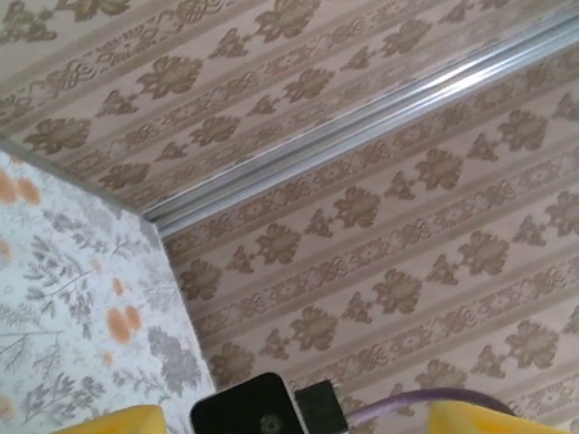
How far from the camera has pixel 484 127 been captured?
759mm

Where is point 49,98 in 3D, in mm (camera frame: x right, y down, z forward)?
(-231, -114, 484)

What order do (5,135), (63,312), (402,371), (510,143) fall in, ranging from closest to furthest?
(63,312), (5,135), (402,371), (510,143)

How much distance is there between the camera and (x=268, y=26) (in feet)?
1.71

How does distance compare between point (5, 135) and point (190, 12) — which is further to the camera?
point (5, 135)

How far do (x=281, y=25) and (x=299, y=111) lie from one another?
7.45 inches

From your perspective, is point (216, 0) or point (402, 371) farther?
point (402, 371)

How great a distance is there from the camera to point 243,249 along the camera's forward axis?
2.587 ft

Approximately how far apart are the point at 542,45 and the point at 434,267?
369 mm

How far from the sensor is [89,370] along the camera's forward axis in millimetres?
430

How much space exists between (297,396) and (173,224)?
630mm

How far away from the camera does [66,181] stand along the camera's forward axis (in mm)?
567

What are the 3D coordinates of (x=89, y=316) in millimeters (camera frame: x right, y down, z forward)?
(-191, 95, 471)

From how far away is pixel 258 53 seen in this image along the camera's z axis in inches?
21.84

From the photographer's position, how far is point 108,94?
51.3 centimetres

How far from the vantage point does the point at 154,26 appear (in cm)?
45.8

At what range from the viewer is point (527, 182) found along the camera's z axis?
2.388 feet

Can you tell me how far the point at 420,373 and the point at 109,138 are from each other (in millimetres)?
514

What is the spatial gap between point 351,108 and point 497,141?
8.81 inches

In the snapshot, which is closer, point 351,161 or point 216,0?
point 216,0

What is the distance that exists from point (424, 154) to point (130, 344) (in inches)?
19.82

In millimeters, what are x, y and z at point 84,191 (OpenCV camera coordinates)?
(-240, -29, 585)

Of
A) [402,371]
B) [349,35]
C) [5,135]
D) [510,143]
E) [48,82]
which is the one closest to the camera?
[48,82]
